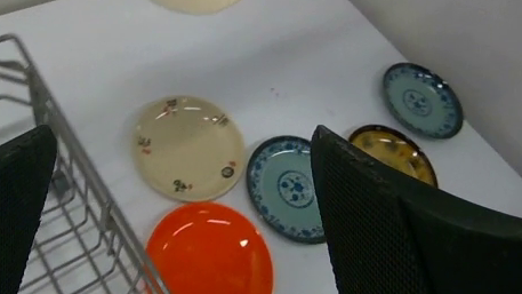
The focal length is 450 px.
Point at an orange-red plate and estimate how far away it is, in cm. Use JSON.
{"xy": [209, 253], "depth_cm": 52.5}
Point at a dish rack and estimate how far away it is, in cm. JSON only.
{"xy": [91, 285], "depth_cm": 47.6}
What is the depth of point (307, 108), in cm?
69.4
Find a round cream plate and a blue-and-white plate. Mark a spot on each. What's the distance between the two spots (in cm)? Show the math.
Round cream plate: pixel (189, 148), depth: about 60.0 cm
Blue-and-white plate: pixel (280, 181), depth: about 60.4 cm
Offset across the image: about 13.1 cm
Depth offset = 60.4 - 60.0 = 0.4 cm
Total distance = sqrt(offset across the image^2 + depth offset^2) = sqrt(13.1^2 + 0.4^2) = 13.1 cm
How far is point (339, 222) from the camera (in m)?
0.116
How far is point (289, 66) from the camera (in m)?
0.735
